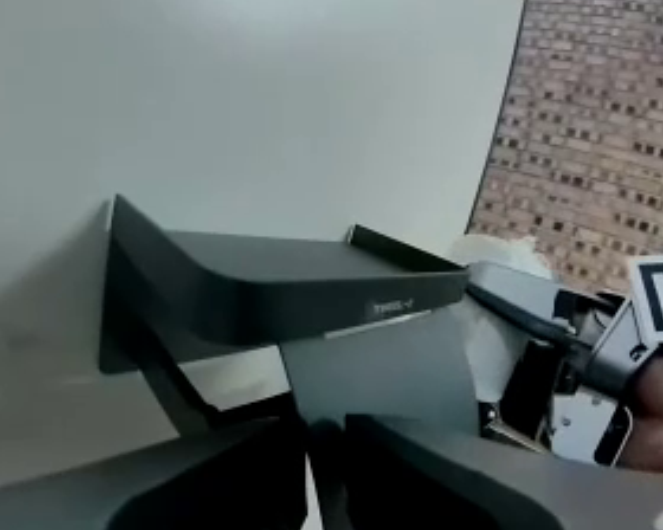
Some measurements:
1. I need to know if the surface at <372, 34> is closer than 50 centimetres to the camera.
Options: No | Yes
Yes
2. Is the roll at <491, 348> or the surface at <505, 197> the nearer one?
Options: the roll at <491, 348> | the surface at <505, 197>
the roll at <491, 348>
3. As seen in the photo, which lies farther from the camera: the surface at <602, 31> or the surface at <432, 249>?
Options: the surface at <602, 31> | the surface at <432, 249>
the surface at <602, 31>
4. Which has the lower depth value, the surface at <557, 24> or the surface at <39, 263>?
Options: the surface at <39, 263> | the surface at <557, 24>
the surface at <39, 263>
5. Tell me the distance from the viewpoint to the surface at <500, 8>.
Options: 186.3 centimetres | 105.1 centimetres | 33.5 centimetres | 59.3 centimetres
33.5 centimetres
